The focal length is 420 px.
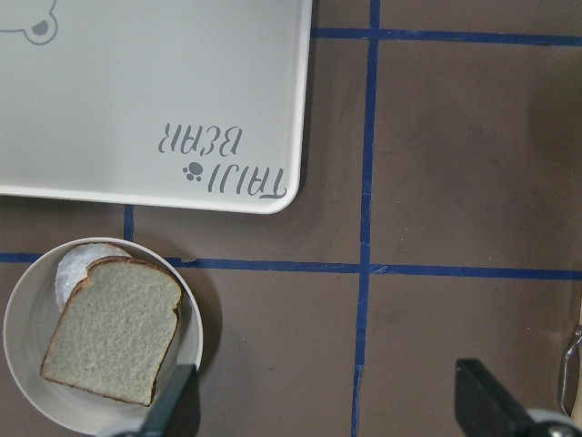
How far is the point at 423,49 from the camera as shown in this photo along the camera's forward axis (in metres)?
0.425

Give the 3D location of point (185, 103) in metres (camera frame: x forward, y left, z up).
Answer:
(0.427, 0.112, 0.114)

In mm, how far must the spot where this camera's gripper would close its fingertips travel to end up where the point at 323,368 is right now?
296

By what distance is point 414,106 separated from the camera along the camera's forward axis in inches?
16.83

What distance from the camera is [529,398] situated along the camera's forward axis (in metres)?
0.439

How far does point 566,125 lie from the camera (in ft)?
1.403

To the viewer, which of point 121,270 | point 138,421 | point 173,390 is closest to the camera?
point 173,390

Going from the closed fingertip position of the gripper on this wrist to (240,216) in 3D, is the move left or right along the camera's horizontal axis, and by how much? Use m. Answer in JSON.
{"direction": "left", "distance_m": 0.068}

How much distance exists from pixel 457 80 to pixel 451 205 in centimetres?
12.7

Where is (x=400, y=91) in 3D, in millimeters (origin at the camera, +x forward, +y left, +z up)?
(427, -106, 126)

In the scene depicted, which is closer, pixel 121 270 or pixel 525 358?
pixel 121 270

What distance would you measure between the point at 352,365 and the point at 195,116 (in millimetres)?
303

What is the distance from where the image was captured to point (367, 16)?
16.68 inches

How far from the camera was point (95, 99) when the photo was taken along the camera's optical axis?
0.427m

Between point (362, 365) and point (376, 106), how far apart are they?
268 millimetres

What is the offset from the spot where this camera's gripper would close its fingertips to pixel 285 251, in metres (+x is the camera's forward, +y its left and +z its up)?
(0.274, 0.022, 0.023)

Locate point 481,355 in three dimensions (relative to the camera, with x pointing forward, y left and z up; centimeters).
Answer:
(43.8, -19.3, -14.6)

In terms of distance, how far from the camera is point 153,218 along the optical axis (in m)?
0.434

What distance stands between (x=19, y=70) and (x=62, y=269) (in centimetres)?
20.7

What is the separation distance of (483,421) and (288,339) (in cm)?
32.7

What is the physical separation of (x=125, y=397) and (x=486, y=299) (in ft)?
1.242

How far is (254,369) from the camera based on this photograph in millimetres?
439

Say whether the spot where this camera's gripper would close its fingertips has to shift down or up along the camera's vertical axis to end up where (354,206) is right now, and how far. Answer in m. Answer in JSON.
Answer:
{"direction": "up", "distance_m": 0.070}

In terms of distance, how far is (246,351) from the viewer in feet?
1.440

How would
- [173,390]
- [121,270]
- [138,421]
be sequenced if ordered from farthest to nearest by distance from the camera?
[138,421] → [121,270] → [173,390]

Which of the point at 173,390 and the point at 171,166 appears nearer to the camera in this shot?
the point at 173,390

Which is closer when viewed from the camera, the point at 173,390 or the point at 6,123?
the point at 173,390
